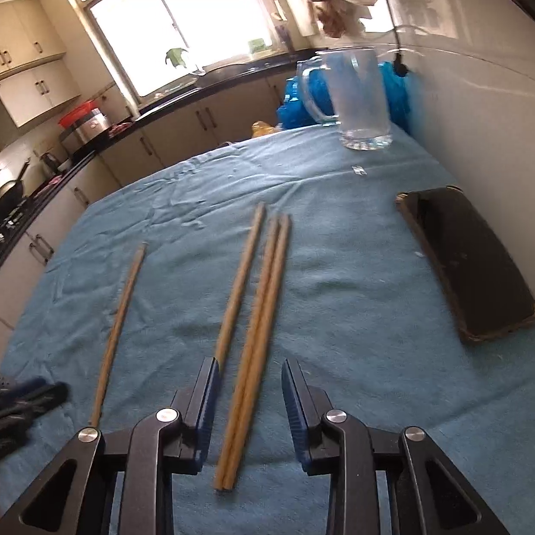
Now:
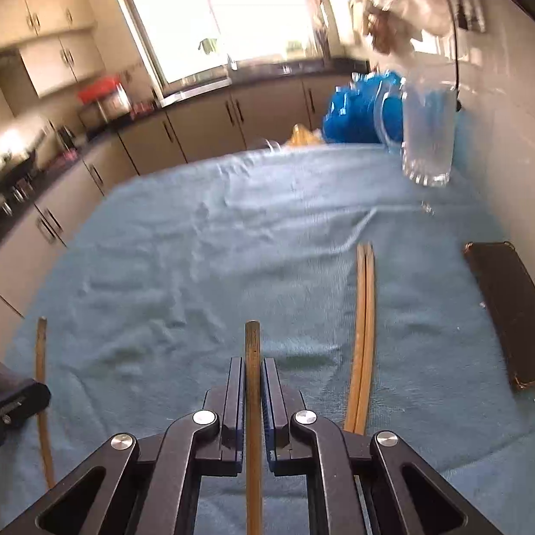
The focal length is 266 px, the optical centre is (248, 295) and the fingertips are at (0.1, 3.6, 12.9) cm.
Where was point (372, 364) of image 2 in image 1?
[271, 326]
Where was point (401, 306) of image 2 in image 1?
[312, 266]
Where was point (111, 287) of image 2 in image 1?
[76, 290]
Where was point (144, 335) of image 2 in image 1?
[95, 325]
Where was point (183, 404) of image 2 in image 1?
[115, 377]
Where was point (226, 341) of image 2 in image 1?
[152, 320]
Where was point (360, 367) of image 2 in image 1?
[255, 330]
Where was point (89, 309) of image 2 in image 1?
[60, 311]
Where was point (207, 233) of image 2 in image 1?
[152, 232]
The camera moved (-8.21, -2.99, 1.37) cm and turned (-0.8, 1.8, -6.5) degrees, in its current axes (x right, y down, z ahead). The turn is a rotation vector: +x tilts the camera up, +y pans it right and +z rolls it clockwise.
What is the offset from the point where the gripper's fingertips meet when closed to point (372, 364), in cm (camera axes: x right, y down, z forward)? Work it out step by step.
Match in image 1: (271, 326)
Lens distortion: too large to triangulate
Depth by eye ≈ 17.6 cm
Right of the camera ≈ 9.2 cm
Down from the camera ≈ 5.0 cm
Offset = (right, down, depth) − fingertips = (9.2, 5.0, 17.6) − (0.1, 3.6, 12.9) = (9.1, 1.4, 4.7) cm
Would the fingertips close on that exact spot? no
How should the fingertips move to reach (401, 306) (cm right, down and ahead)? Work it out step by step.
Match in image 1: (312, 266)
Lens distortion: too large to triangulate
Depth by eye ≈ 20.0 cm
Right of the camera ≈ 13.1 cm
Down from the camera ≈ 0.9 cm
Offset = (right, down, depth) − fingertips = (13.1, 0.9, 20.0) − (0.1, 3.6, 12.9) = (13.0, -2.7, 7.1) cm
Would the fingertips close on that exact spot? no
